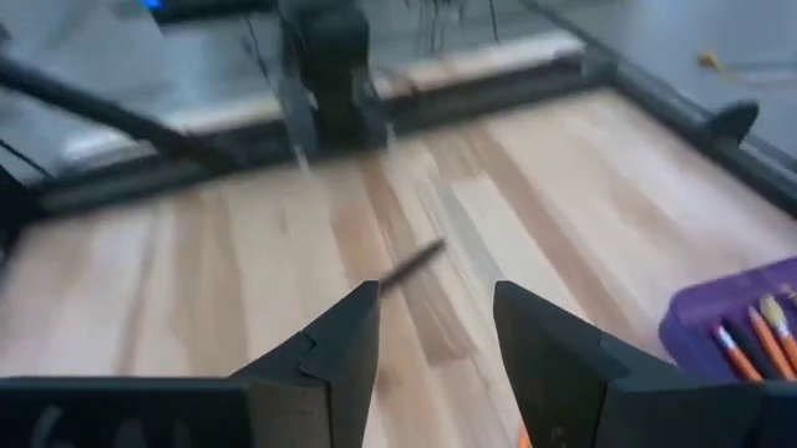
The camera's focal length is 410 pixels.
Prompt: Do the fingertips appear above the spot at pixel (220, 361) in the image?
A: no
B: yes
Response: B

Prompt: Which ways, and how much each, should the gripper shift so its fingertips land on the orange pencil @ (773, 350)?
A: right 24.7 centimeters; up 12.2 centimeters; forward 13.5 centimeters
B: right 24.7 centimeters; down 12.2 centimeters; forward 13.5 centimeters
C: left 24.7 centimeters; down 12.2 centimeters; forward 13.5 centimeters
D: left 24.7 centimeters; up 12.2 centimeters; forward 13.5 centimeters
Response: B

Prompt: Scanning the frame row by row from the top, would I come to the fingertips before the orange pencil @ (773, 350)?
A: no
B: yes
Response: B

